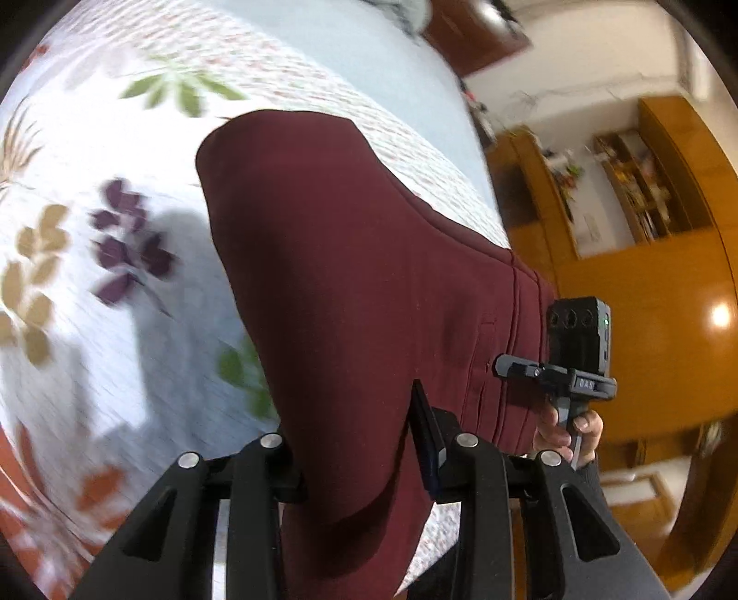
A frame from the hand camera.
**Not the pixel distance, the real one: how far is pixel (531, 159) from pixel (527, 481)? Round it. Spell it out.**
two hundred twenty-two centimetres

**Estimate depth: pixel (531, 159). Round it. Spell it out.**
one hundred fifty-eight centimetres

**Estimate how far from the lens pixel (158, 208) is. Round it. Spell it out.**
fourteen centimetres

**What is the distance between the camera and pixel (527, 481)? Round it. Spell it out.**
six centimetres

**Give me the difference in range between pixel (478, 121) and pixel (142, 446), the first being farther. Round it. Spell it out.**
one hundred twenty-six centimetres

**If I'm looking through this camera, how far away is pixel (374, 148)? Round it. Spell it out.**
thirty-five centimetres

